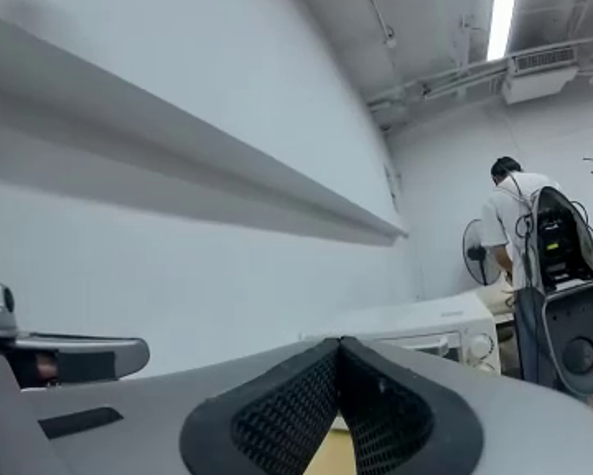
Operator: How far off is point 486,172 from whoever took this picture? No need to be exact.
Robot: Roughly 264 centimetres.
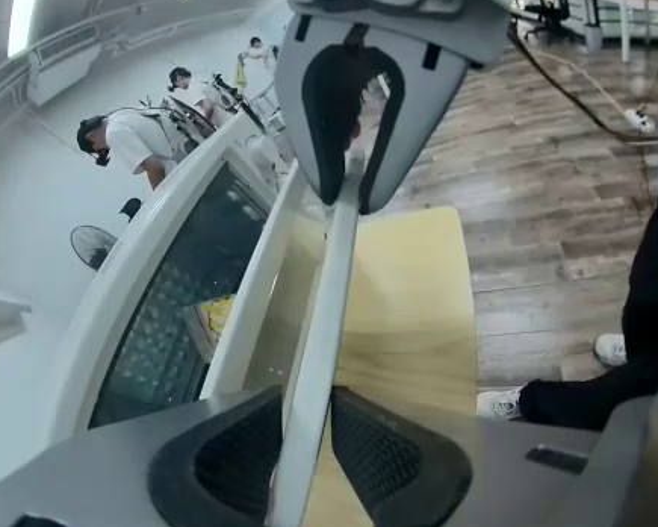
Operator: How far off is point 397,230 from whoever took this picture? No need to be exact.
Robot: Roughly 39 centimetres.
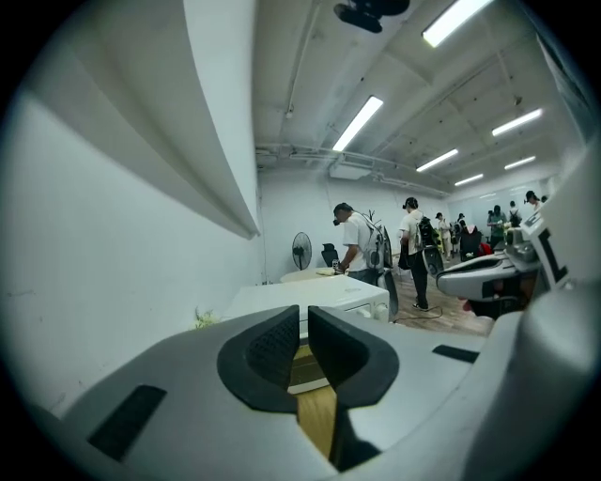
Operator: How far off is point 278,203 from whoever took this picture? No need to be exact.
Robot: Roughly 336 centimetres.
